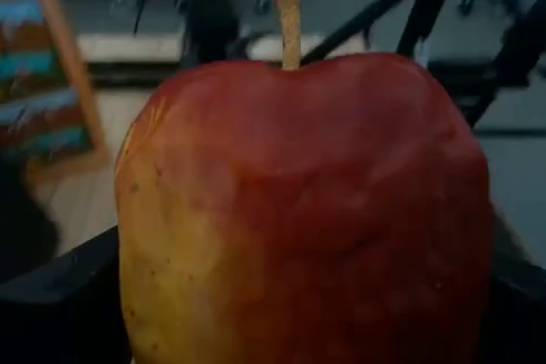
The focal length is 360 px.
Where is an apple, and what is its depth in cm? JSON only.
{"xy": [298, 213], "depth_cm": 5.8}
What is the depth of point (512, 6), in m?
2.792
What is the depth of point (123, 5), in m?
2.665
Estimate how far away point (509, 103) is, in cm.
209.2
